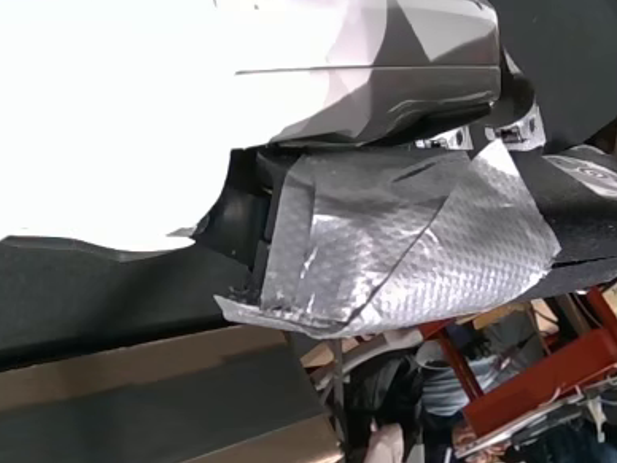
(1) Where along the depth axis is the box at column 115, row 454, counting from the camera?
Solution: 321 millimetres
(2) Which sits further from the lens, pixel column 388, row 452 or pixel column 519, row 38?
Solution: pixel column 388, row 452
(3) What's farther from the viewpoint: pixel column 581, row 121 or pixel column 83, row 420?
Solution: pixel column 581, row 121
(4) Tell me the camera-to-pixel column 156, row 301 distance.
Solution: 346 millimetres
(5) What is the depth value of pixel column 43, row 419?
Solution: 312 millimetres
